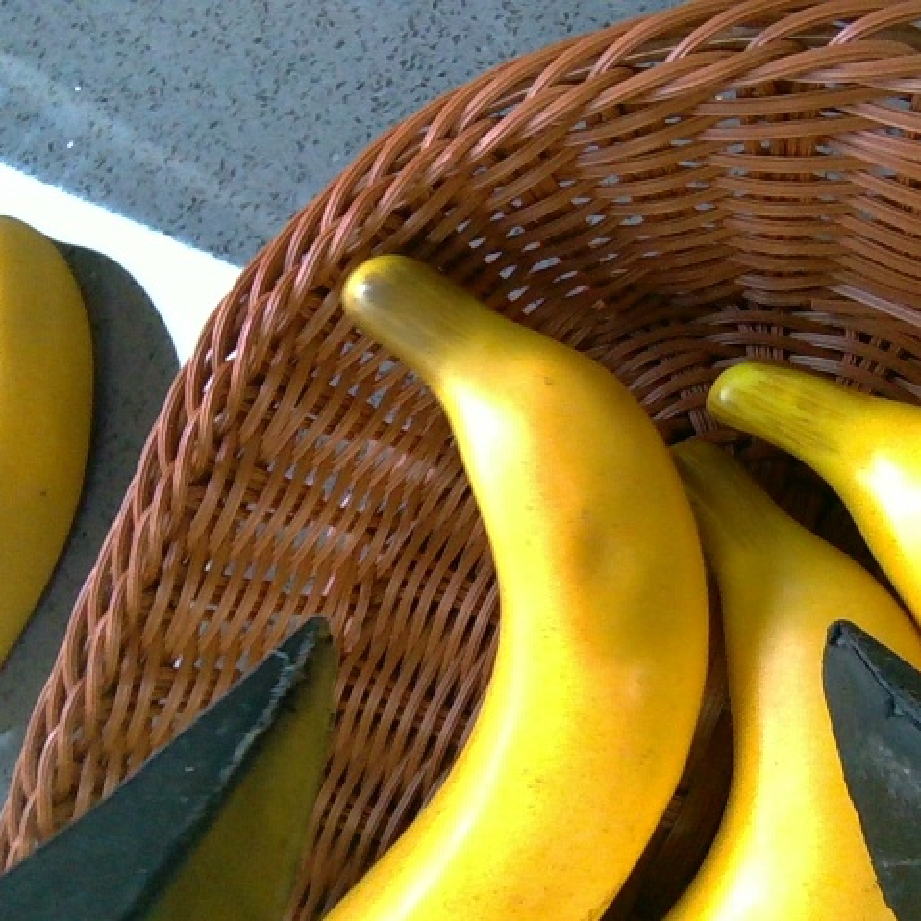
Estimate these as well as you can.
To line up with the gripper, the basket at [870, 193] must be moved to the left in this image.
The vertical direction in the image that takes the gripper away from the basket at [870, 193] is down.
